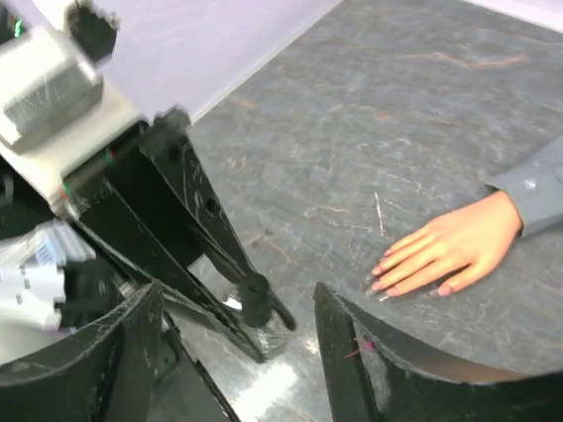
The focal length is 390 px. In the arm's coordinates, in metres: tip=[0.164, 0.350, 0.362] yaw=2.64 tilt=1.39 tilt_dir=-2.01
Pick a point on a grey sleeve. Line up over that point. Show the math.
Grey sleeve: at (533, 185)
Spot straight below the gripper: (272, 331)
Gap right in the picture ≈ 0.249 m
Gap up in the picture ≈ 0.206 m
Picture right, in the arm's axes = (cos(yaw), sin(yaw)) = (cos(2.64), sin(2.64)) = (-0.877, 0.481)
Picture up, in the arm's axes = (-sin(yaw), cos(yaw)) = (-0.481, -0.877)
Move = gap right × picture right + gap up × picture up = 0.249 × (-0.877, 0.481) + 0.206 × (-0.481, -0.877) = (-0.317, -0.061) m
New position = tip + move = (0.164, 0.350) + (-0.317, -0.061) = (-0.153, 0.289) m
Distance to move = √((-0.317)² + (-0.061)²) = 0.323 m
Lined up to begin with (within 0.02 m)? 0.323 ≥ 0.02, so no
